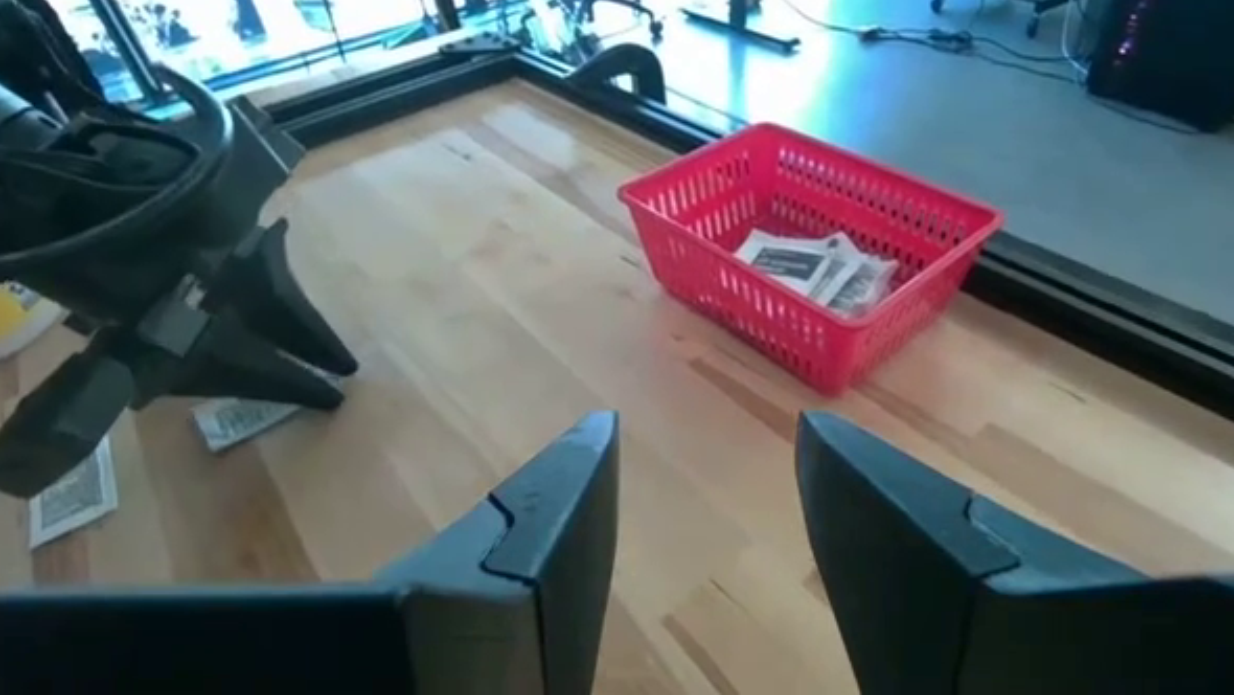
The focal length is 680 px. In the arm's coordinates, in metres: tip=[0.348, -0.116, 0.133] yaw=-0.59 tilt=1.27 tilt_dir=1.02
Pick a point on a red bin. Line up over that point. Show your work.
Red bin: pixel (808, 256)
Where the gripper would land: below the picture
Gap right in the picture ≈ 0.055 m
Gap up in the picture ≈ 0.216 m
Picture right, in the arm's axes = (cos(yaw), sin(yaw)) = (cos(-0.59), sin(-0.59)) = (0.831, -0.556)
Picture up, in the arm's axes = (-sin(yaw), cos(yaw)) = (0.556, 0.831)
Move = gap right · picture right + gap up · picture up = 0.055 · (0.831, -0.556) + 0.216 · (0.556, 0.831) = (0.166, 0.149) m
New position = tip + move = (0.348, -0.116) + (0.166, 0.149) = (0.514, 0.033) m
Length of the move = √(0.166² + 0.149²) = 0.223 m
Lined up to begin with (within 0.02 m)? 0.223 ≥ 0.02, so no
